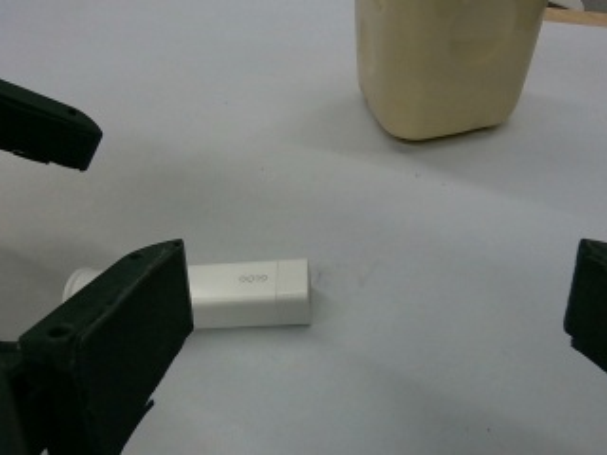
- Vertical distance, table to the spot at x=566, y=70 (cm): 0.0
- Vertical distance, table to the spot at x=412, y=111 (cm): 2.5
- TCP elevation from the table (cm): 5.5
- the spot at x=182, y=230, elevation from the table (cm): 0.0
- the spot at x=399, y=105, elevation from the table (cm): 2.7
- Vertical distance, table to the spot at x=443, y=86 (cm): 3.8
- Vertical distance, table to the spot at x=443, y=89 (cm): 3.6
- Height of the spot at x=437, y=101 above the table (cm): 3.0
